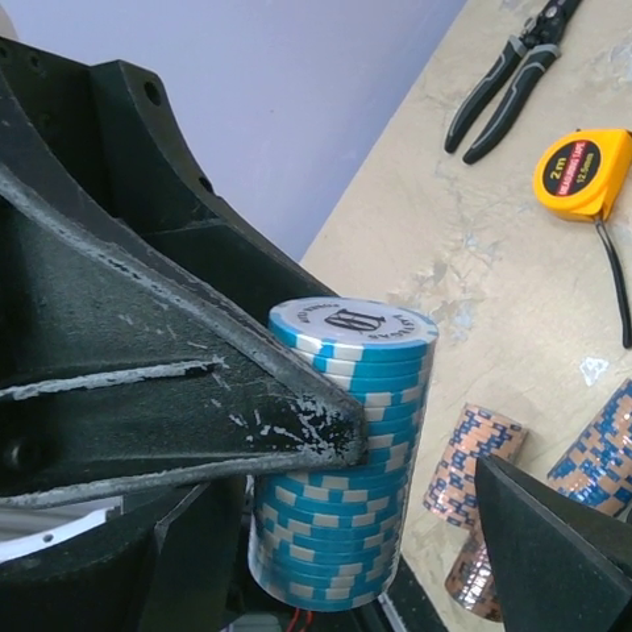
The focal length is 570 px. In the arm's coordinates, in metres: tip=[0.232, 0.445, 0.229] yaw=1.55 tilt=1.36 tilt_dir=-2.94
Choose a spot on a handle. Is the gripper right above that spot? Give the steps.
Handle: pixel (541, 55)
Spot straight below the gripper: (359, 463)
Gap right in the picture ≈ 0.010 m
Gap up in the picture ≈ 0.347 m
Picture right, in the arm's axes = (cos(yaw), sin(yaw)) = (cos(1.55), sin(1.55)) = (0.021, 1.000)
Picture up, in the arm's axes = (-sin(yaw), cos(yaw)) = (-1.000, 0.021)
Move = gap right × picture right + gap up × picture up = 0.010 × (0.021, 1.000) + 0.347 × (-1.000, 0.021) = (-0.347, 0.017) m
New position = tip + move = (0.232, 0.445) + (-0.347, 0.017) = (-0.115, 0.462) m
Length of the move = √((-0.347)² + 0.017²) = 0.347 m
Lined up (within 0.02 m)? 0.347 ≥ 0.02, so no
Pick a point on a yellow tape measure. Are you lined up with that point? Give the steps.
Yellow tape measure: pixel (585, 163)
Spot straight below the gripper: (359, 463)
Gap right in the picture ≈ 0.019 m
Gap up in the picture ≈ 0.223 m
Picture right, in the arm's axes = (cos(yaw), sin(yaw)) = (cos(1.55), sin(1.55)) = (0.021, 1.000)
Picture up, in the arm's axes = (-sin(yaw), cos(yaw)) = (-1.000, 0.021)
Move = gap right × picture right + gap up × picture up = 0.019 × (0.021, 1.000) + 0.223 × (-1.000, 0.021) = (-0.223, 0.024) m
New position = tip + move = (0.232, 0.445) + (-0.223, 0.024) = (0.009, 0.469) m
Length of the move = √((-0.223)² + 0.024²) = 0.224 m
Lined up (within 0.02 m)? 0.224 ≥ 0.02, so no
